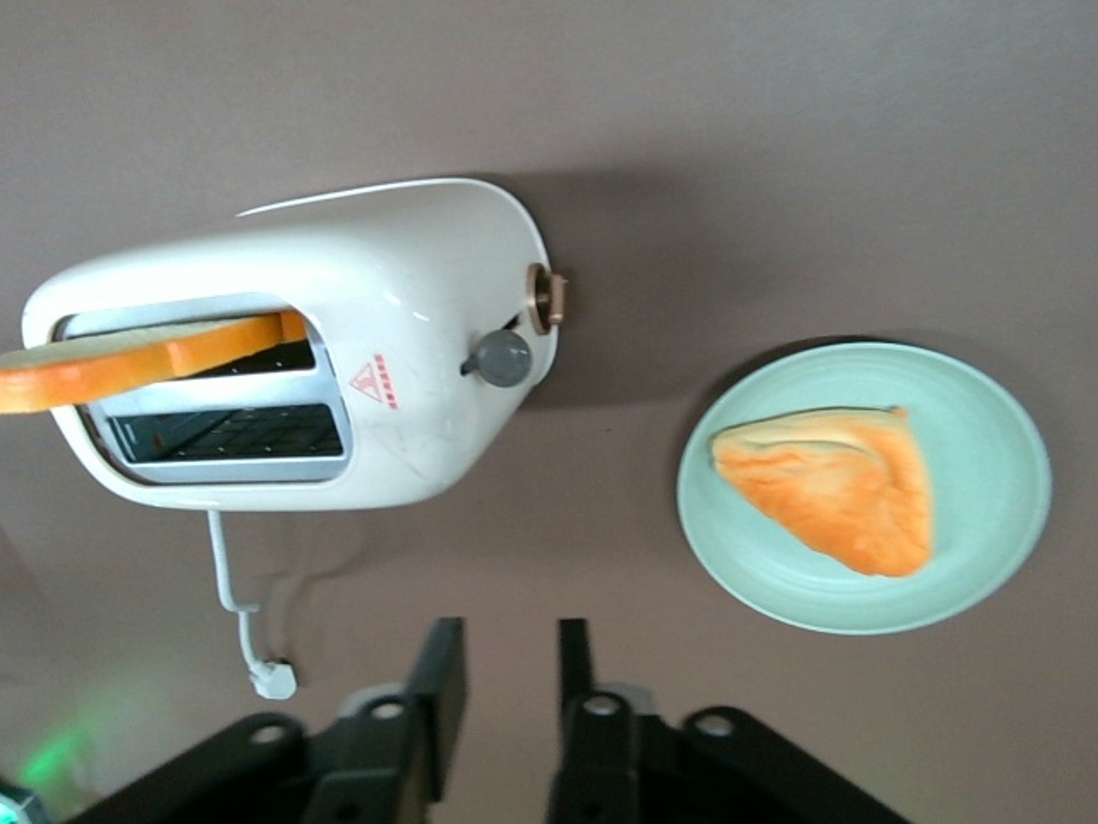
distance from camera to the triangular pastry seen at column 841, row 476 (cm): 36.1
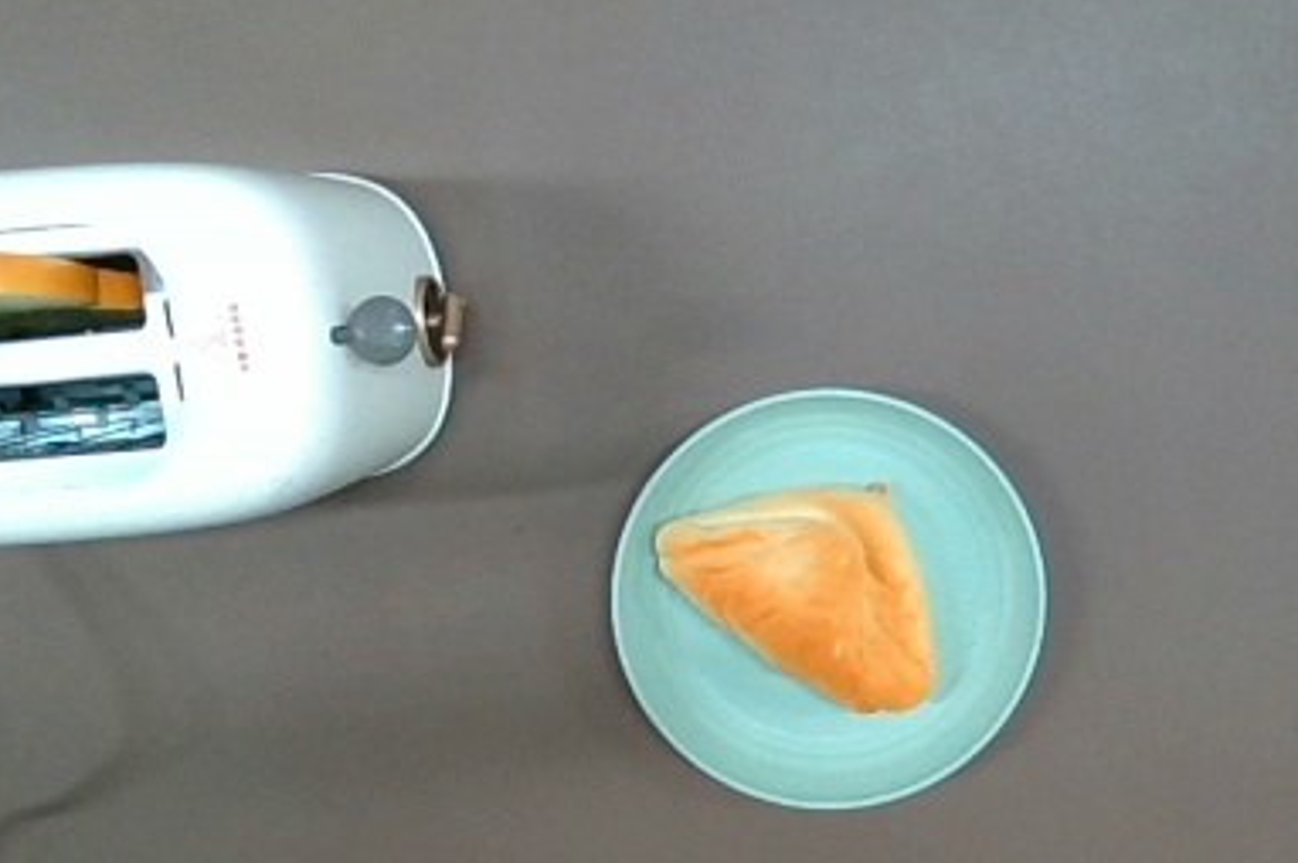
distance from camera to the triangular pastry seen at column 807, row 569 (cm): 57.7
